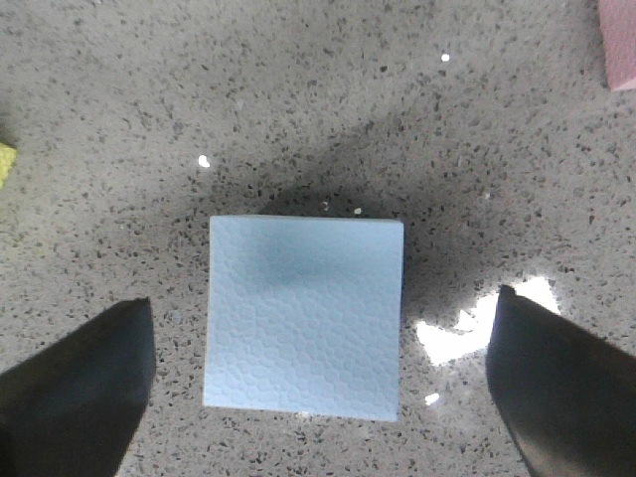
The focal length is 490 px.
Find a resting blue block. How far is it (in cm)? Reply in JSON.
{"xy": [305, 290], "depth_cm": 14.9}
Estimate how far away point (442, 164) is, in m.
0.204
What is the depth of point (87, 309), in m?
0.220
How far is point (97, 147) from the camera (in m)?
0.220
